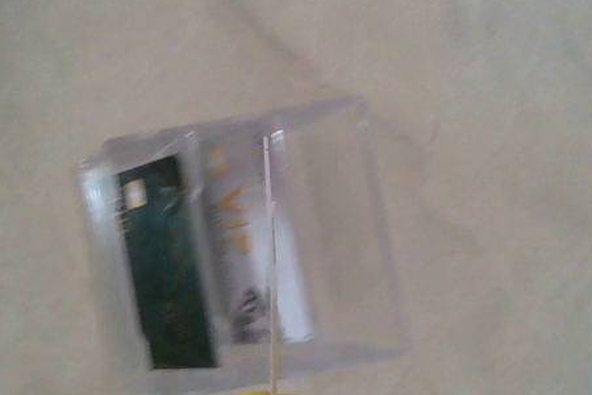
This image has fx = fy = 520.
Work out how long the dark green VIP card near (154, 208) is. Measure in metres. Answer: 0.08
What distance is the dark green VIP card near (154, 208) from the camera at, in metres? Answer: 0.21
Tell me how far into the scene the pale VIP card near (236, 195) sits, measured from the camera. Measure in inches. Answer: 8
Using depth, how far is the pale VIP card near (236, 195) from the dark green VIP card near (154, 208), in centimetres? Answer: 3
